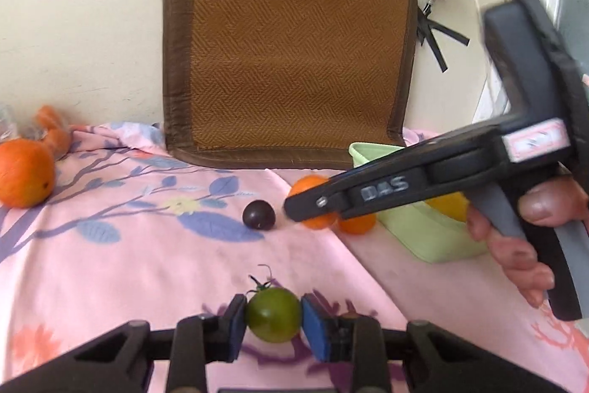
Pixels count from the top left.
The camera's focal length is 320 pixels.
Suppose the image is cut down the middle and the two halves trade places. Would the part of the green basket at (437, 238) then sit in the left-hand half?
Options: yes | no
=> yes
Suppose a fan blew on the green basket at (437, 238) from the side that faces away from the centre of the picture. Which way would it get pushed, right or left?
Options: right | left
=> left
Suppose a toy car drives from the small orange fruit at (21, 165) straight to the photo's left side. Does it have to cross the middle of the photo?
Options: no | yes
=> no
